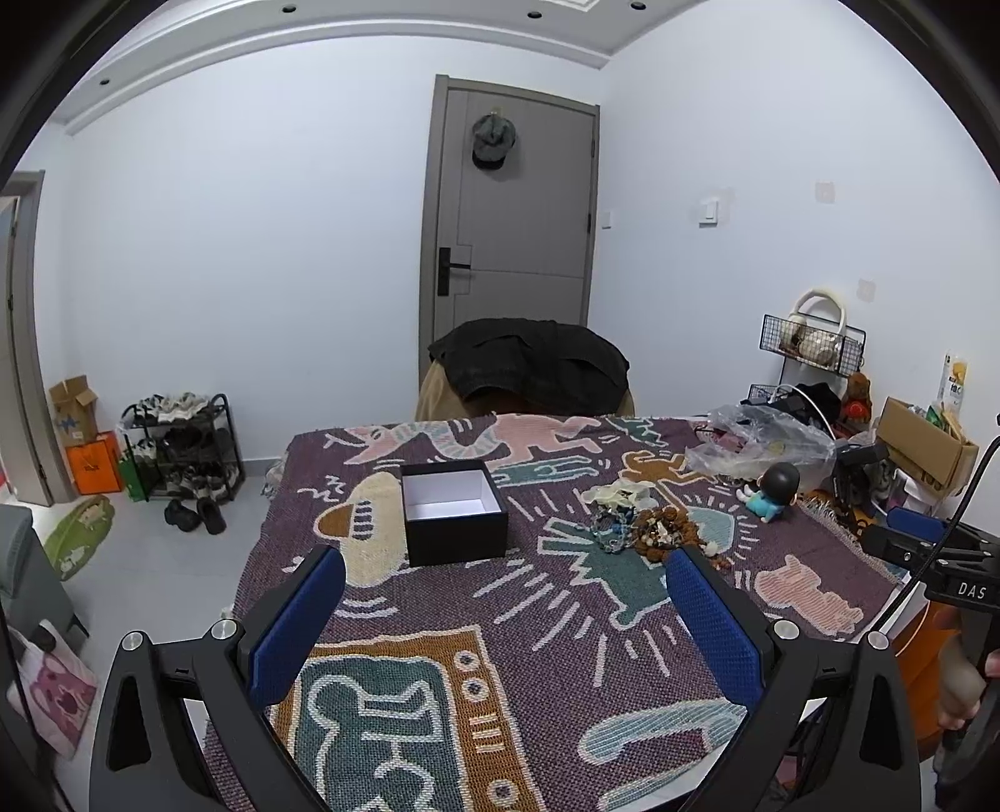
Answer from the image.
Along its longest axis, how long is the black jacket @ column 560, row 368? A rough figure will do.
Maybe 0.49 metres.
Can you see whether the black box @ column 453, row 503 or the black jacket @ column 560, row 368 is farther from the camera?
The black jacket.
